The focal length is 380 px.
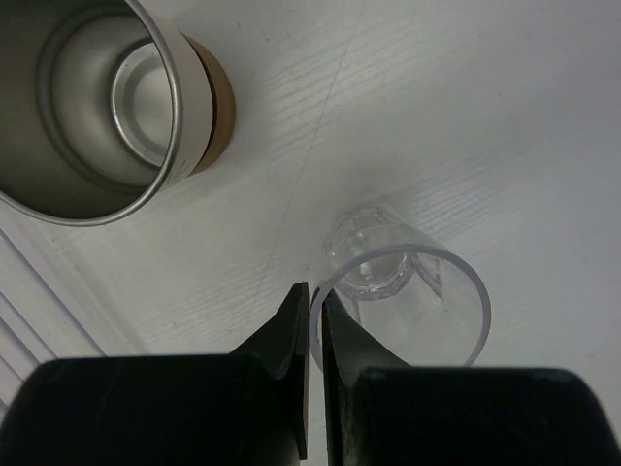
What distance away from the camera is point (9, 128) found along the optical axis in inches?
5.21

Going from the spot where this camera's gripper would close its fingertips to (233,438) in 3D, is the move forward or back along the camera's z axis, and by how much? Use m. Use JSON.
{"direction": "back", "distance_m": 0.116}

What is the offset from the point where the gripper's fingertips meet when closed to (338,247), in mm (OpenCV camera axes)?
(12, -14, 53)

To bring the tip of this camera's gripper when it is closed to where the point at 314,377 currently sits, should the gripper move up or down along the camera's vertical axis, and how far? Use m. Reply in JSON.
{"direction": "down", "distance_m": 0.067}

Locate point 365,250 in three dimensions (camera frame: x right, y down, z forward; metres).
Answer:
(0.023, 0.006, 0.188)

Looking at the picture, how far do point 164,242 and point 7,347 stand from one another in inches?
5.27

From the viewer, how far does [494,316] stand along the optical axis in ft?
0.706

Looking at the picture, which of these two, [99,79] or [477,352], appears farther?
[477,352]

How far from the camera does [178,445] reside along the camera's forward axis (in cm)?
3.0

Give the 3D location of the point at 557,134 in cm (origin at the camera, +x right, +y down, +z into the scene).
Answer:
(11.6, -5.1, 18.4)

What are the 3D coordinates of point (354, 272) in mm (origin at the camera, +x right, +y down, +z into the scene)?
(19, 17, 201)

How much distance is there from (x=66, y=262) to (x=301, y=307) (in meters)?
0.176

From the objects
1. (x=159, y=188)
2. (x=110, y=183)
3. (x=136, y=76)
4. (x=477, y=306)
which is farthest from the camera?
(x=477, y=306)

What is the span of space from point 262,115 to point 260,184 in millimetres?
35

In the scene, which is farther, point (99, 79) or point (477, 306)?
point (477, 306)

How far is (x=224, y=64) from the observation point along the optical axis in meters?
0.182

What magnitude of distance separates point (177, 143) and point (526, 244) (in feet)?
0.586

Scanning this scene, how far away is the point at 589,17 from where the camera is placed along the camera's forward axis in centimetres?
16.9

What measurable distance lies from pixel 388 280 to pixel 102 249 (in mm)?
162

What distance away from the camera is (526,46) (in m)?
0.173

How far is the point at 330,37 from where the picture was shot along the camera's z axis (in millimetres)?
177

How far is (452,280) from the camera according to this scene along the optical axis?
0.206 m

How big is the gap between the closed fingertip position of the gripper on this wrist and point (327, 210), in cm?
6.2

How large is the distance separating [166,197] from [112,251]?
0.157 ft

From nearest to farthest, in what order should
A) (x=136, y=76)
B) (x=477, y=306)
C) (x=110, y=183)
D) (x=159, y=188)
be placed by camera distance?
(x=159, y=188) → (x=110, y=183) → (x=136, y=76) → (x=477, y=306)

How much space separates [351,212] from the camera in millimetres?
201

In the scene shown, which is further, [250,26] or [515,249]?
[515,249]
